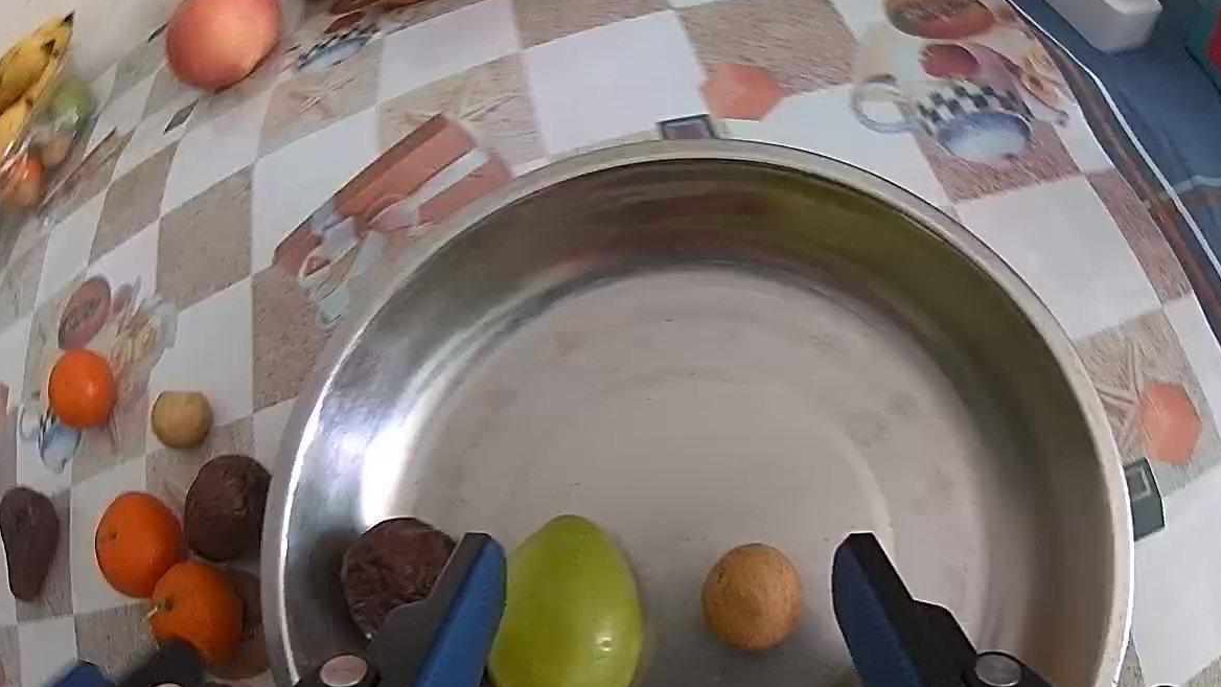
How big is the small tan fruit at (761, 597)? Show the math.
Real span ≈ 2.6 cm
Endpoints: (701, 597), (801, 597)
Span in pixels = 801 − 701 = 100 px
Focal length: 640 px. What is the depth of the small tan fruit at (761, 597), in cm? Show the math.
Distance from the camera = focal length × real span ÷ span in pixels = 640 × 2.6 ÷ 100 = 16.6 cm
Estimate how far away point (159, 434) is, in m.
0.191
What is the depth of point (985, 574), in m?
0.164
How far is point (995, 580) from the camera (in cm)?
16.2
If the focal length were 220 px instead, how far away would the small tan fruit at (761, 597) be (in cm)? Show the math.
Distance from the camera = focal length × real span ÷ span in pixels = 220 × 2.6 ÷ 100 = 5.7 cm
